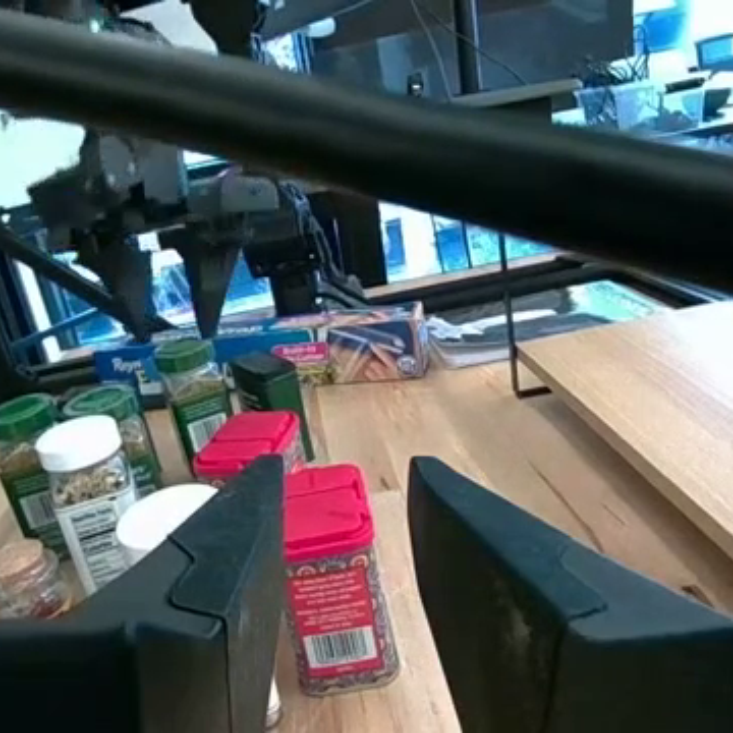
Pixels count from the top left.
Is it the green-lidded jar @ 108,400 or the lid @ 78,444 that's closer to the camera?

lid

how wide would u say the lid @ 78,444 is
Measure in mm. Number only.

42

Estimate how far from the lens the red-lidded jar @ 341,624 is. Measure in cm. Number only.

28.1

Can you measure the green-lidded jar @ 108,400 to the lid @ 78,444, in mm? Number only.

120

